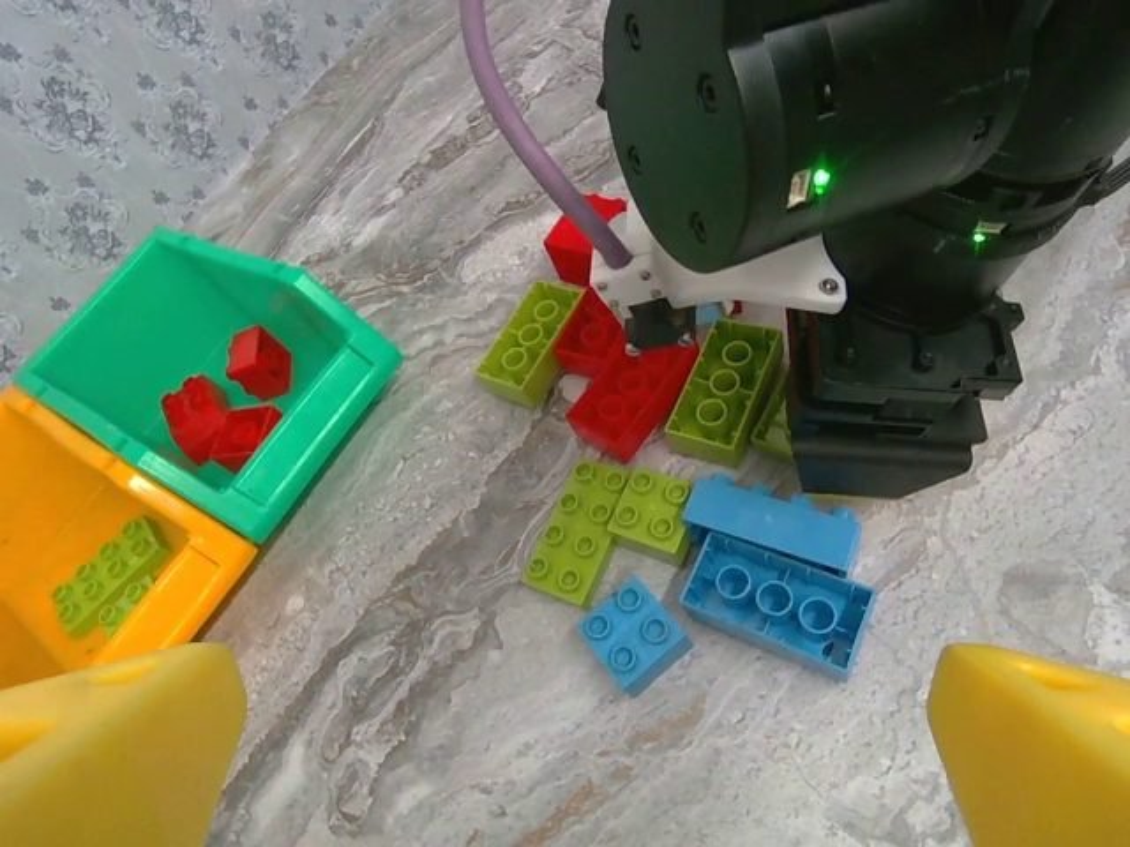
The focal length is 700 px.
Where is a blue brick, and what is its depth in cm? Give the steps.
Position in the image: (629, 630)
Opposite edges: (604, 602), (662, 671)
Size in the image = √((662 − 604)² + (671 − 602)²) = 90 px
True size ≈ 3.4 cm
Distance = focal length × true size / size in the image = 700 × 3.4 / 90 = 26.4 cm
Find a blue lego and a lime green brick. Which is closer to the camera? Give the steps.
Blue lego: pixel (790, 528), depth ≈ 25.5 cm
Lime green brick: pixel (519, 369), depth ≈ 34.8 cm
Compare the depths: 25.5 < 34.8
Closer: blue lego
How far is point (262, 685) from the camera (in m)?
0.327
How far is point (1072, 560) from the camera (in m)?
0.250
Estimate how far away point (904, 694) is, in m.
0.245
